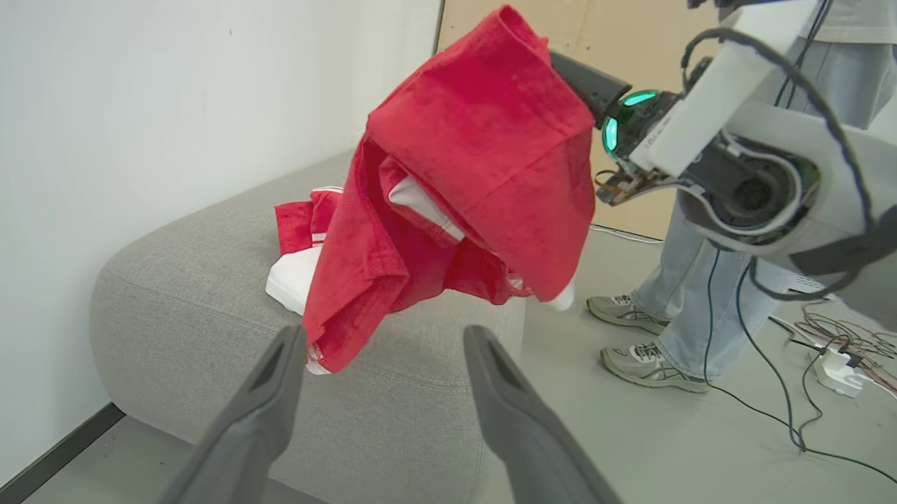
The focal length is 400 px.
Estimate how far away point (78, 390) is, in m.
0.57
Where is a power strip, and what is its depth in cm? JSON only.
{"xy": [832, 367], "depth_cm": 103.0}
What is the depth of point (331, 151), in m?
1.08
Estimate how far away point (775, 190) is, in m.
0.17
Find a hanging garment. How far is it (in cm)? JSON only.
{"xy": [473, 154], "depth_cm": 19.6}
